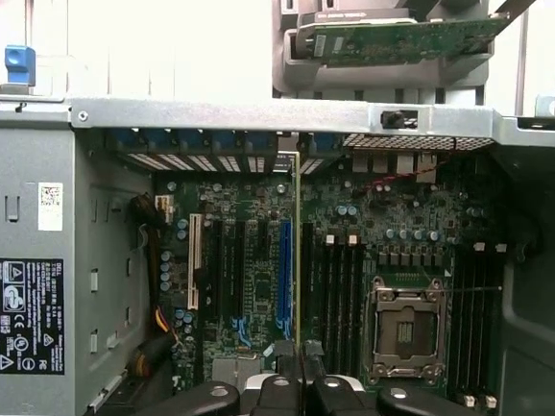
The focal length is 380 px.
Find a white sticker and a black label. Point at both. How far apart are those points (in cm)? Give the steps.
White sticker: at (50, 206), depth ~ 20.2 cm
Black label: at (17, 313), depth ~ 20.4 cm
Difference in the image plane ~ 6.2 cm
Depth difference = 20.4 - 20.2 = 0.2 cm
Distance = sqrt(difference in the image plane**2 + depth difference**2) = sqrt(6.2**2 + 0.2**2) = 6.2 cm
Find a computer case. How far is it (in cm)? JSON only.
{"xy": [106, 126], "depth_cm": 19.6}
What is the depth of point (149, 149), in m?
0.240
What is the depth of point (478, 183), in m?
0.350
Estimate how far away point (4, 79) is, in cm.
35.5
